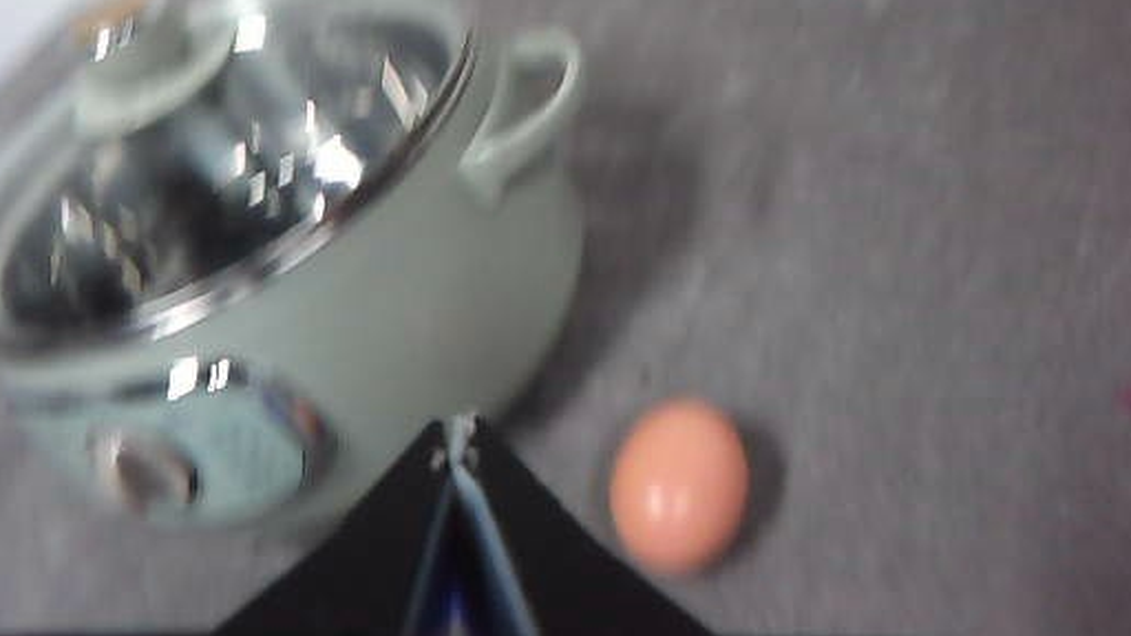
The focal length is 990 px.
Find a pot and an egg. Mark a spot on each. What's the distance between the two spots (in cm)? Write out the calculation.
Pot: pixel (383, 199), depth ≈ 31.9 cm
Egg: pixel (683, 464), depth ≈ 32.3 cm
Offset in the image plane ≈ 13.0 cm
Depth offset = 32.3 - 31.9 = 0.4 cm
Distance = sqrt(offset in the image plane^2 + depth offset^2) = sqrt(13.0^2 + 0.4^2) = 13.0 cm
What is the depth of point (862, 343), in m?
0.367
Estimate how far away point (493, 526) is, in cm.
9.9
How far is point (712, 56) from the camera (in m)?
0.536
